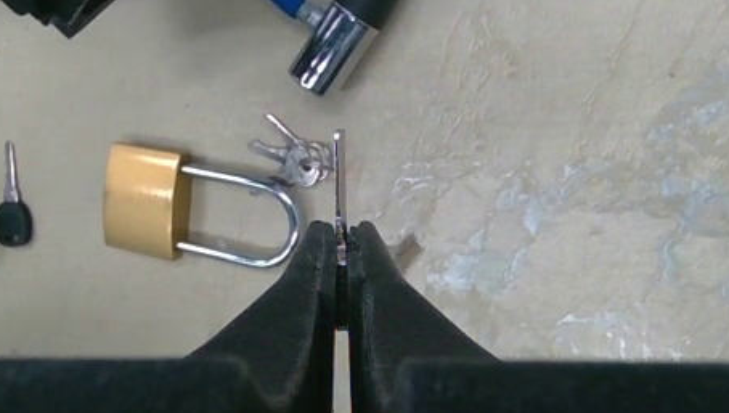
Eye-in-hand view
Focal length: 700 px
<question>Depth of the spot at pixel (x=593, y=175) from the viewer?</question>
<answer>Estimated at 28.9 centimeters.</answer>
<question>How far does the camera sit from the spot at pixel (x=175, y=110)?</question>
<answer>Roughly 36.5 centimeters from the viewpoint.</answer>
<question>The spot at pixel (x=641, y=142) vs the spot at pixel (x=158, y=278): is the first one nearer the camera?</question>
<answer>yes</answer>
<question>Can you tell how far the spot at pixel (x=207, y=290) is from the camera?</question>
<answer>Around 37.3 centimeters.</answer>
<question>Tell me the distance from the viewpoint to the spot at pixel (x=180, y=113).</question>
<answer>Its depth is about 36.4 centimeters.</answer>
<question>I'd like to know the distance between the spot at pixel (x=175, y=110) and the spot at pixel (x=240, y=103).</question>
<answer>The distance is about 4.0 centimeters.</answer>
